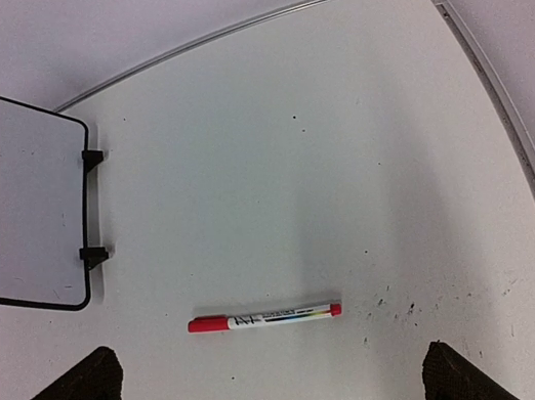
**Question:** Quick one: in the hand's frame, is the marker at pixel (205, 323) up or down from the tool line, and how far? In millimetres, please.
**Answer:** Go 157mm down.

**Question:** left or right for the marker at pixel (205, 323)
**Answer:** Should be left.

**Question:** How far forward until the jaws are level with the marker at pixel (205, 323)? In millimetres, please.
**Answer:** I'd say 158mm.

